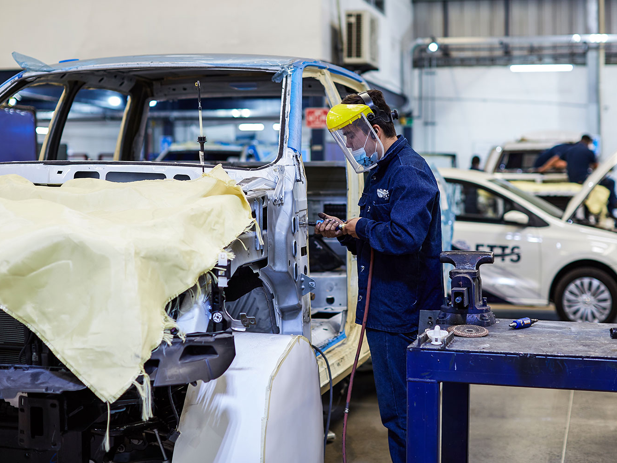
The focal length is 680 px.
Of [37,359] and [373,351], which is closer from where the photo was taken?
[37,359]

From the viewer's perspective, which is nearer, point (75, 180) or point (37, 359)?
point (37, 359)

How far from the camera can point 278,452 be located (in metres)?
2.38

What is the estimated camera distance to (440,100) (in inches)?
764

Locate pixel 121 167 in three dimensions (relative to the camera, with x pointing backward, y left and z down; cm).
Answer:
(-309, 85, -29)

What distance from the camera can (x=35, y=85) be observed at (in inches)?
159

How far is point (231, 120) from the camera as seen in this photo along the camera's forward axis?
21.5 m

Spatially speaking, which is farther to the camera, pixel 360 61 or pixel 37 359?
pixel 360 61

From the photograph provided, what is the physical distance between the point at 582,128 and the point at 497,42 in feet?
11.2

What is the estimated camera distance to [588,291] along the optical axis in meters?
7.31

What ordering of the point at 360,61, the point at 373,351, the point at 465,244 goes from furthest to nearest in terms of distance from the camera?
the point at 360,61 > the point at 465,244 > the point at 373,351

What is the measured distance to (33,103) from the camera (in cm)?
1649

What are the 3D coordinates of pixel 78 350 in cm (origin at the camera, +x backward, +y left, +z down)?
(-193, 65, 34)

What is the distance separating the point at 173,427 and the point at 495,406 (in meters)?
3.02

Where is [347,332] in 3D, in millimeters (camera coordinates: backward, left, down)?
(-4134, -238, 612)

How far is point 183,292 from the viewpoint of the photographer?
2.28 meters

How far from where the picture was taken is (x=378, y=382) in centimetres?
313

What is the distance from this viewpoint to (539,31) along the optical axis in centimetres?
1865

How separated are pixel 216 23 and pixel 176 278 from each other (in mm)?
8860

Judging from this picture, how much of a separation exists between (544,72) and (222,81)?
16252mm

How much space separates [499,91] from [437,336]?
18.0m

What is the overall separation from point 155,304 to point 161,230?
0.25 meters

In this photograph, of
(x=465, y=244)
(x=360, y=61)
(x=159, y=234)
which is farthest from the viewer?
(x=360, y=61)
